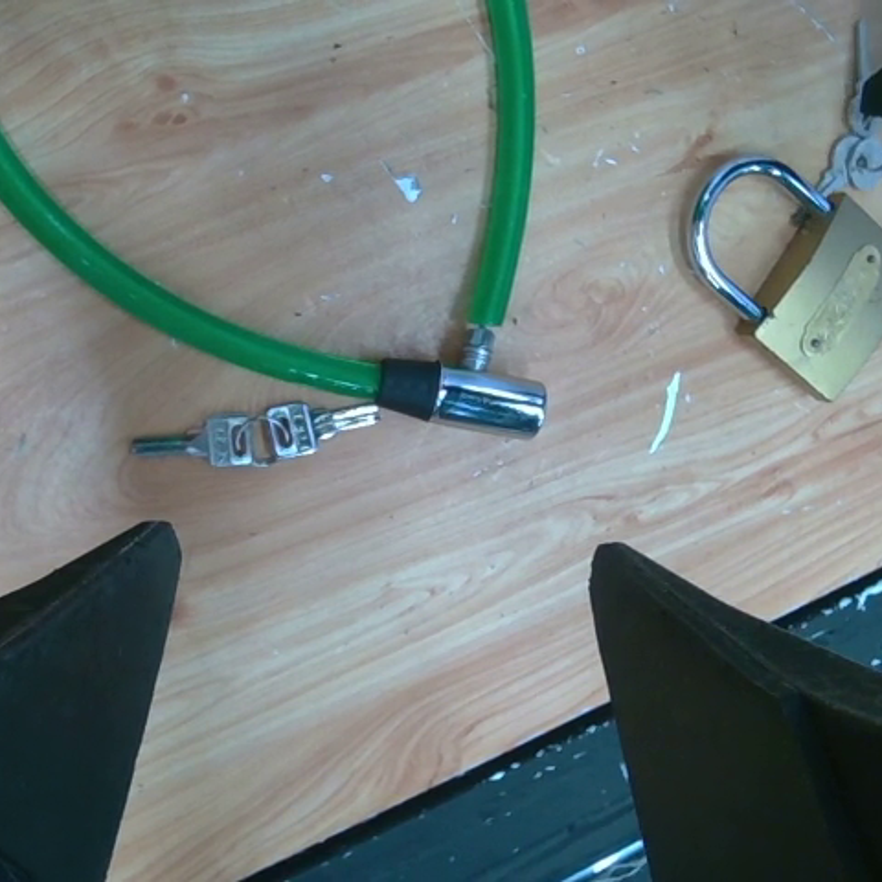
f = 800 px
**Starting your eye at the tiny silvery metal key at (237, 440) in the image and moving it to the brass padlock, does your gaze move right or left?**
right

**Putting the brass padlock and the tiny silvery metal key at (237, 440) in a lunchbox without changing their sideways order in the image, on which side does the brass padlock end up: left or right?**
right

